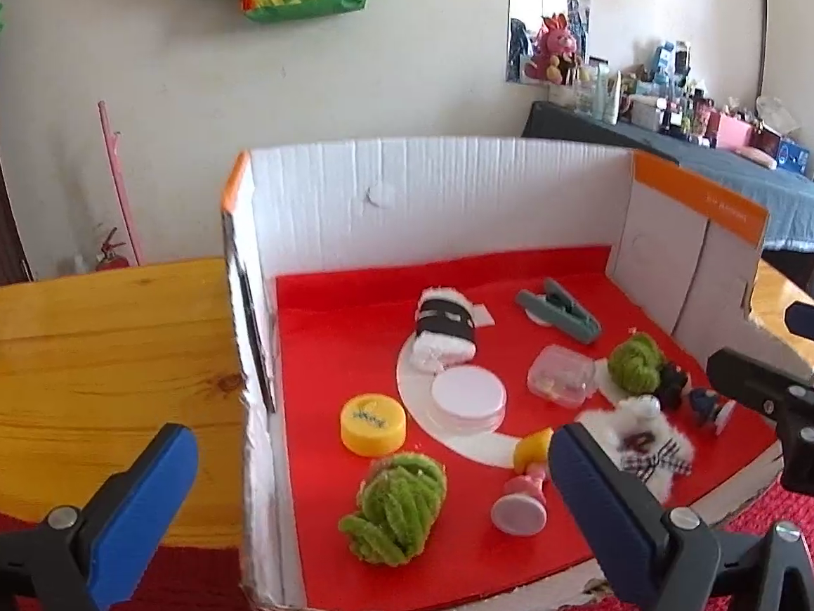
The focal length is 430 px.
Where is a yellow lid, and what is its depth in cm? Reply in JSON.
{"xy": [373, 420], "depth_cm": 18.5}
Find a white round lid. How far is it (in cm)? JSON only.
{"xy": [467, 392], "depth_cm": 20.1}
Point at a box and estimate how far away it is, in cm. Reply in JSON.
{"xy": [362, 204], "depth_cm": 25.5}
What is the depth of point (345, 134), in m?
1.220
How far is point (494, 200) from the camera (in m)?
0.272
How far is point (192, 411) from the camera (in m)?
0.213
